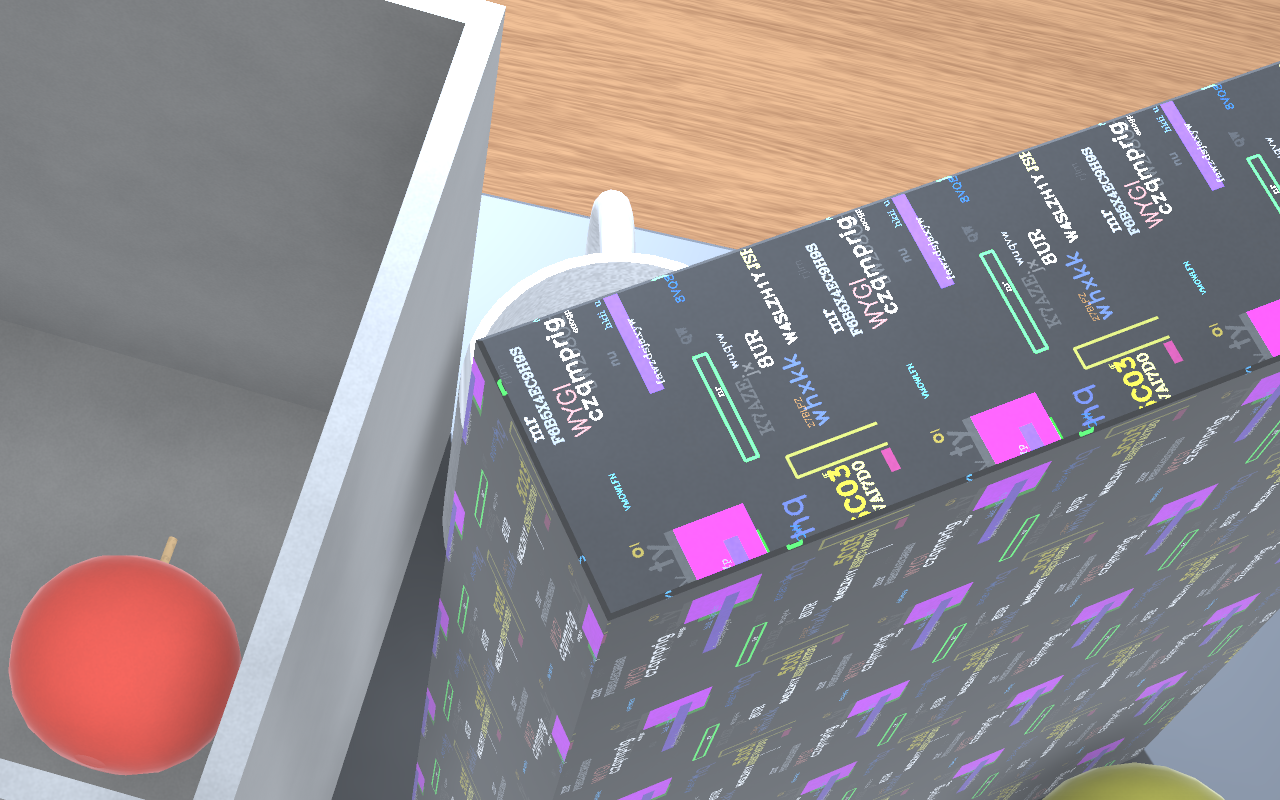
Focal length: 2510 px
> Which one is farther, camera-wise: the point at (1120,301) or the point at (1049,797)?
I'd go with the point at (1049,797).
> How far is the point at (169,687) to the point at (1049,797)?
The distance is about 237mm.
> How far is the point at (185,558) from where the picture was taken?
It's 719mm away.
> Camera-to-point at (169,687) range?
The point at (169,687) sits about 647mm away.
